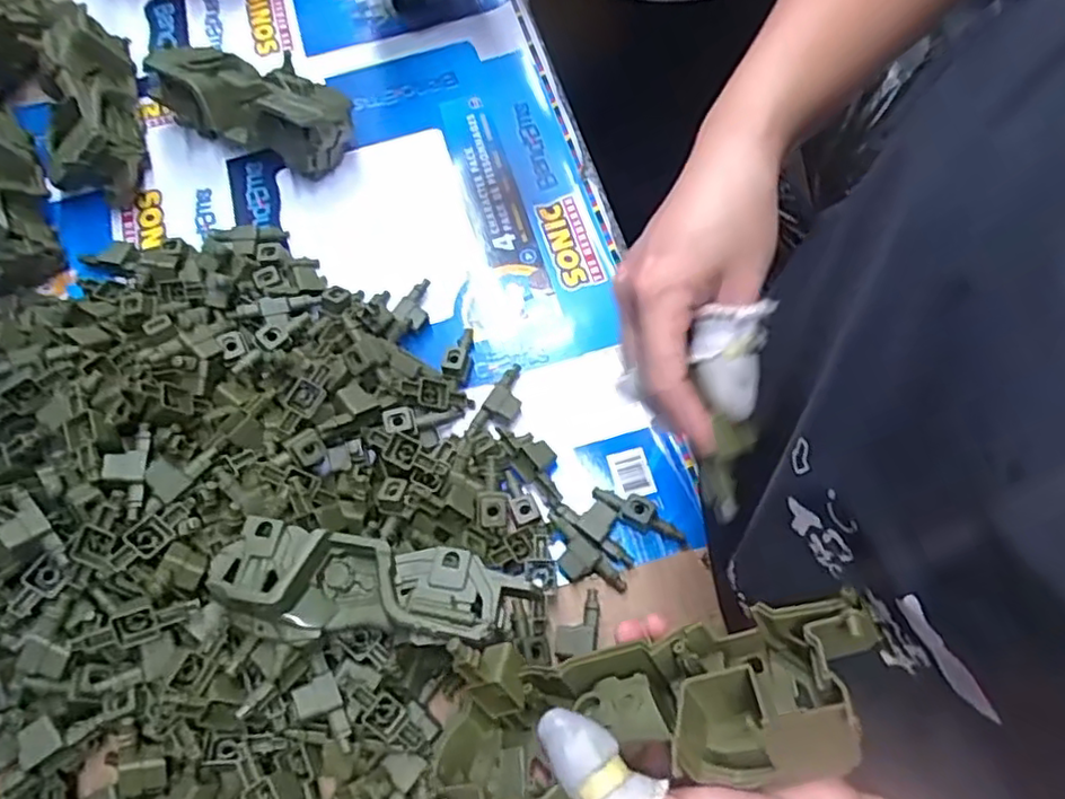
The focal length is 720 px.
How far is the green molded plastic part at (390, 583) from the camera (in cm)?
40.7
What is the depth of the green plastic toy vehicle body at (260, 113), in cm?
62.2
